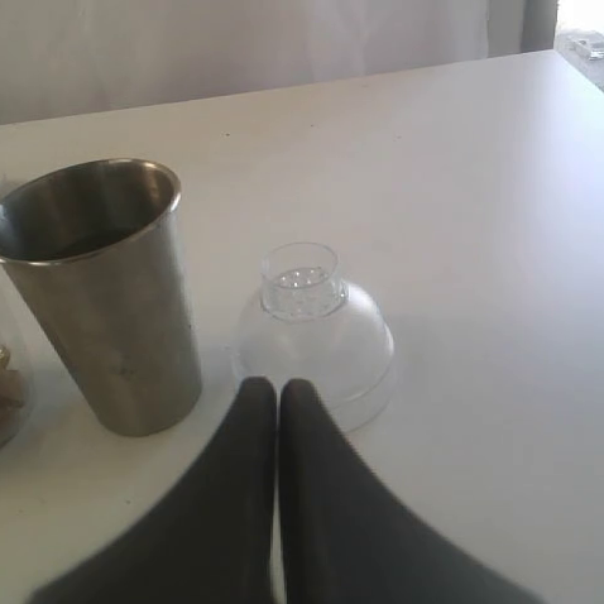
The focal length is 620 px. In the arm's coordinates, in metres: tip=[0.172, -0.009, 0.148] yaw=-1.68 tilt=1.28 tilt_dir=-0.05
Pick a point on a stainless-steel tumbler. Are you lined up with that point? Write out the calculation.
Stainless-steel tumbler: at (84, 239)
Where the gripper would land, going straight down: below the image
Offset right in the image: about -0.107 m
Offset up in the image: about 0.192 m
Image right, in the arm's axes = (cos(yaw), sin(yaw)) = (cos(-1.68), sin(-1.68)) = (-0.109, -0.994)
Image up, in the arm's axes = (-sin(yaw), cos(yaw)) = (0.994, -0.109)
Move = offset right * image right + offset up * image up = -0.107 * (-0.109, -0.994) + 0.192 * (0.994, -0.109) = (0.203, 0.085) m
Target = tip + move = (0.172, -0.009) + (0.203, 0.085) = (0.375, 0.076) m
Length of the move = sqrt(0.203^2 + 0.085^2) = 0.220 m
Lined up (within 0.02 m)? 0.220 >= 0.02, so no
